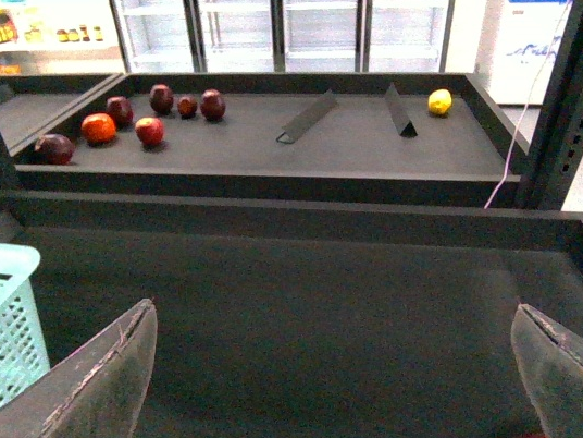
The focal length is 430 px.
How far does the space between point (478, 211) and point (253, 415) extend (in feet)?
1.59

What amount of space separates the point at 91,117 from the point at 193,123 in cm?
25.7

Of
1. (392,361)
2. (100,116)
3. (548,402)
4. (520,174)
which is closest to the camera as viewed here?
(548,402)

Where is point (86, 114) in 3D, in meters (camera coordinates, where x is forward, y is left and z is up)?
(1.211, 0.572, 0.290)

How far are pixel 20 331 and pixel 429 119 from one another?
1068mm

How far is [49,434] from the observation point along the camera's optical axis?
63mm

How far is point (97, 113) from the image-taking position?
1253 mm

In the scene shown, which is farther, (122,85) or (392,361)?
(122,85)

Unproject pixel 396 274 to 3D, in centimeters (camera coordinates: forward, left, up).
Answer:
(70.2, -17.1, -8.9)

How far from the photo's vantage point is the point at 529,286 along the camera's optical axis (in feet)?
2.20

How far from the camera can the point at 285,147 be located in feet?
3.45

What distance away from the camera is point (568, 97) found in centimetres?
64.0

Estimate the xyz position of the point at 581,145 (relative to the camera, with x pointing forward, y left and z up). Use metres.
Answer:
(0.665, -0.453, 0.115)

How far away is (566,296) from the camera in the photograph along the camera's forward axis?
64.8 cm

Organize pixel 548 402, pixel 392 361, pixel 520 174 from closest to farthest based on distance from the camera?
pixel 548 402
pixel 392 361
pixel 520 174

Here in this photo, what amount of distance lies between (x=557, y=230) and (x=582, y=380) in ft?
2.43

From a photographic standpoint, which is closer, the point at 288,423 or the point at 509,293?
the point at 288,423

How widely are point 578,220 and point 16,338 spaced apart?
0.81 meters

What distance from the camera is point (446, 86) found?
1352mm

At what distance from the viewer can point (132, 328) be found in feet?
0.28

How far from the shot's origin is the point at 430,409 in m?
0.51

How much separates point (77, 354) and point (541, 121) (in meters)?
0.78
